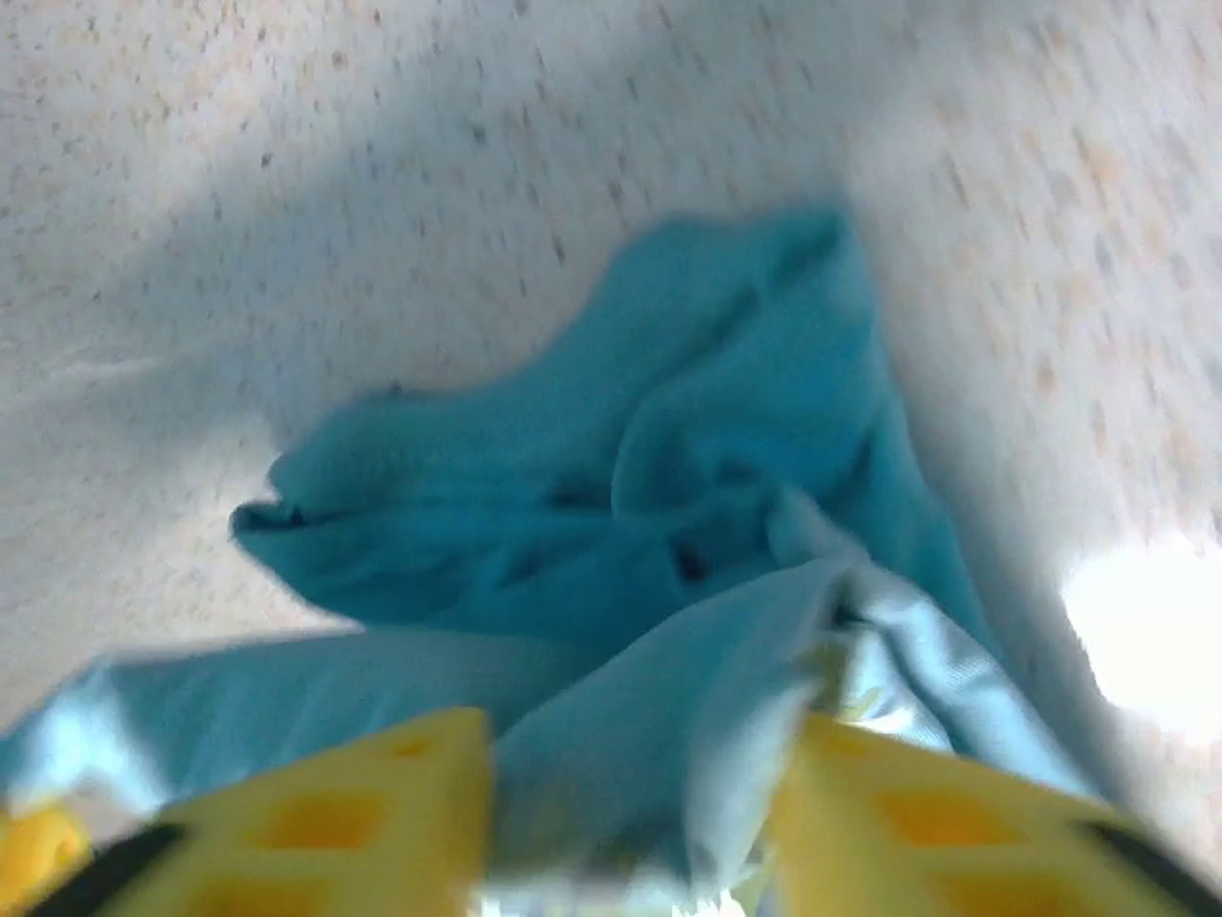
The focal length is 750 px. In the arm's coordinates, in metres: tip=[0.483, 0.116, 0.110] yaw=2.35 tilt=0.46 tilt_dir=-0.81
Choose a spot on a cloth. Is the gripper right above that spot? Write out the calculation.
Cloth: at (663, 543)
Spot straight below the gripper: (625, 743)
Gap right in the image ≈ -0.026 m, ignoring height (the point only appears right of the landing spot because of the viewpoint)
Gap up in the image ≈ -0.021 m, ignoring height (the point only appears above the landing spot because of the viewpoint)
Image right, in the arm's axes = (cos(yaw), sin(yaw)) = (cos(2.35), sin(2.35)) = (-0.703, 0.711)
Image up, in the arm's axes = (-sin(yaw), cos(yaw)) = (-0.711, -0.703)
Move = gap right * image right + gap up * image up = -0.026 * (-0.703, 0.711) + (-0.021) * (-0.711, -0.703) = (0.033, -0.004) m
Target = tip + move = (0.483, 0.116) + (0.033, -0.004) = (0.516, 0.112) m
Length of the move = sqrt(0.033^2 + (-0.004)^2) = 0.033 m
Lined up (within 0.02 m)? 0.033 >= 0.02, so no
